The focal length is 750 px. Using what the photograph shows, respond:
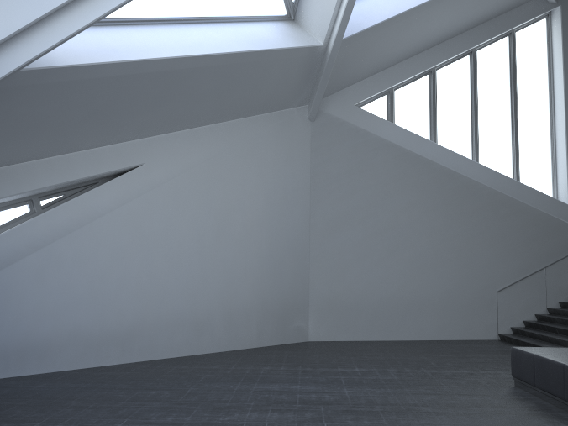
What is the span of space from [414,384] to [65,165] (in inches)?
267

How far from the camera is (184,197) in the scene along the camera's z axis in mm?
14951

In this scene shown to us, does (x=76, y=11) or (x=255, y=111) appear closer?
(x=76, y=11)

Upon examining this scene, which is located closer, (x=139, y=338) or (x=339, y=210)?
(x=139, y=338)

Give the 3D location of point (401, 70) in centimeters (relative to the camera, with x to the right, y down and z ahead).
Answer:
(317, -387, 1996)

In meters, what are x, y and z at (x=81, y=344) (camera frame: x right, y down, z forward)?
(-3.39, 2.20, 12.65)

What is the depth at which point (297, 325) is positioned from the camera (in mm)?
18295

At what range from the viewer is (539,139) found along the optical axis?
2155cm

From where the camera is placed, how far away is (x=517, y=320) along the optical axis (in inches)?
795

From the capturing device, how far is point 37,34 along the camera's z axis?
10.0 m

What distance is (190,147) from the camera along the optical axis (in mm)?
15289

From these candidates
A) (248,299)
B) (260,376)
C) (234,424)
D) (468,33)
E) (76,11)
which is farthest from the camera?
(468,33)

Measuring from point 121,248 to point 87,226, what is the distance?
879 mm

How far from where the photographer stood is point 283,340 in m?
17.8

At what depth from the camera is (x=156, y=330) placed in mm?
14187

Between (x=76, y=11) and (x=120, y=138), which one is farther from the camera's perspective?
(x=120, y=138)

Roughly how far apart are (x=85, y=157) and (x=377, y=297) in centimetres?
906

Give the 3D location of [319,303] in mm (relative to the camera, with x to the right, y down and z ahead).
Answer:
(898, 2269, 18859)

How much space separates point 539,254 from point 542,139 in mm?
3479

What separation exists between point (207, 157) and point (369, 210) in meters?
5.47

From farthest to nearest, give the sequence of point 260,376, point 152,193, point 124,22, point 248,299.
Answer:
point 248,299
point 152,193
point 124,22
point 260,376

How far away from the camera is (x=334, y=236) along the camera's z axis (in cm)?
1910

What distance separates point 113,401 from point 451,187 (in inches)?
506
